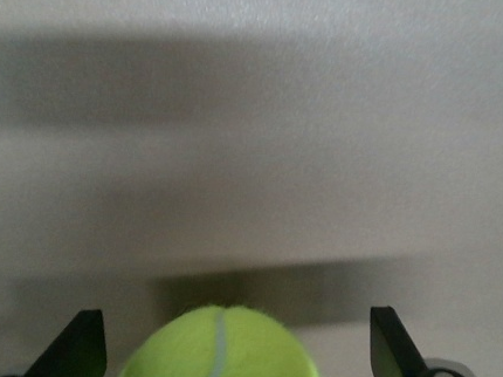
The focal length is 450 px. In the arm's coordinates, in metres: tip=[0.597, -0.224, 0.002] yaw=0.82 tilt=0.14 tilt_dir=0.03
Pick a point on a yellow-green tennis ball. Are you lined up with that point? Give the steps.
Yellow-green tennis ball: at (222, 371)
Where the gripper would land: (238, 321)
Gap right in the picture ~ -0.005 m
Gap up in the picture ~ 0.010 m, ignoring height (the point only appears below the landing spot because of the viewpoint)
Picture right, in the arm's axes = (cos(yaw), sin(yaw)) = (cos(0.82), sin(0.82)) = (0.682, 0.731)
Picture up, in the arm's axes = (-sin(yaw), cos(yaw)) = (-0.731, 0.682)
Move = gap right * picture right + gap up * picture up = -0.005 * (0.682, 0.731) + 0.010 * (-0.731, 0.682) = (-0.011, 0.003) m
Target = tip + move = (0.597, -0.224) + (-0.011, 0.003) = (0.586, -0.221) m
Distance to move = sqrt((-0.011)**2 + 0.003**2) = 0.011 m
Lined up (within 0.02 m)? 0.011 < 0.02, so yes
